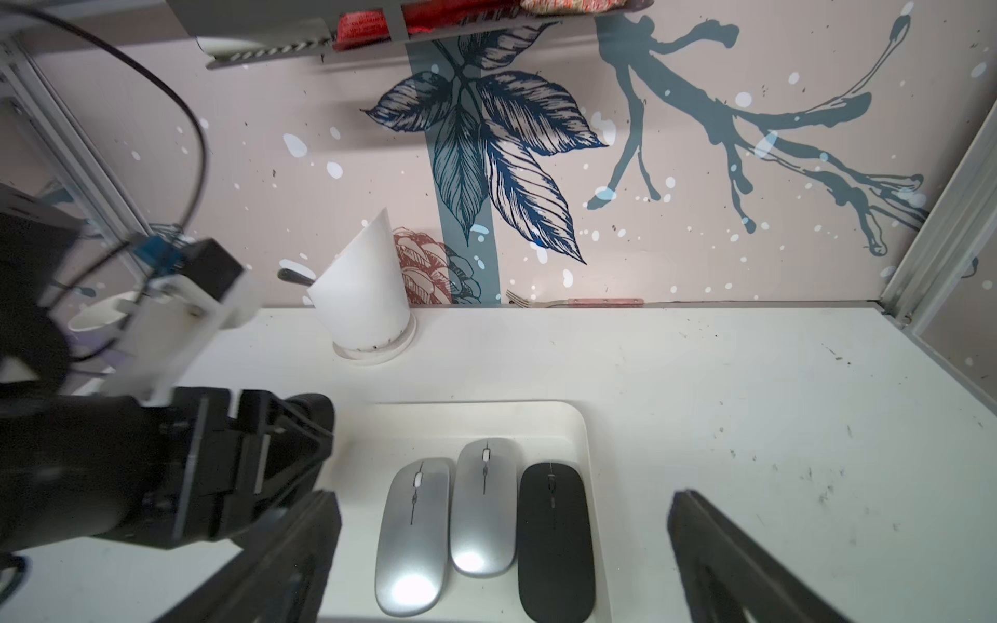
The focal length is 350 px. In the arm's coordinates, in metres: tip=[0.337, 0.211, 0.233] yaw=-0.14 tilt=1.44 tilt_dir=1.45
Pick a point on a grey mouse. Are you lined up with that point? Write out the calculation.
Grey mouse: at (410, 572)
Where the gripper would land, going straight down: below the image
Offset right in the image ≈ -0.090 m
Offset up in the image ≈ 0.069 m
Image right, in the arm's axes = (cos(yaw), sin(yaw)) = (cos(-0.14), sin(-0.14)) = (0.990, -0.140)
Image up, in the arm's axes = (-sin(yaw), cos(yaw)) = (0.140, 0.990)
Move = offset right × image right + offset up × image up = -0.090 × (0.990, -0.140) + 0.069 × (0.140, 0.990) = (-0.079, 0.081) m
Target = tip + move = (0.337, 0.211) + (-0.079, 0.081) = (0.258, 0.292) m
Distance to move = √((-0.079)² + 0.081²) = 0.113 m
Lined up (within 0.02 m)? 0.113 ≥ 0.02, so no
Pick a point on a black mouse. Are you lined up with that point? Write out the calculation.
Black mouse: at (552, 515)
Where the gripper would land, going straight down: below the image
Offset right in the image ≈ 0.026 m
Offset up in the image ≈ 0.100 m
Image right, in the arm's axes = (cos(yaw), sin(yaw)) = (cos(-0.14), sin(-0.14)) = (0.990, -0.140)
Image up, in the arm's axes = (-sin(yaw), cos(yaw)) = (0.140, 0.990)
Move = offset right × image right + offset up × image up = 0.026 × (0.990, -0.140) + 0.100 × (0.140, 0.990) = (0.040, 0.095) m
Target = tip + move = (0.337, 0.211) + (0.040, 0.095) = (0.377, 0.306) m
Distance to move = √(0.040² + 0.095²) = 0.103 m
Lined up (within 0.02 m)? 0.103 ≥ 0.02, so no
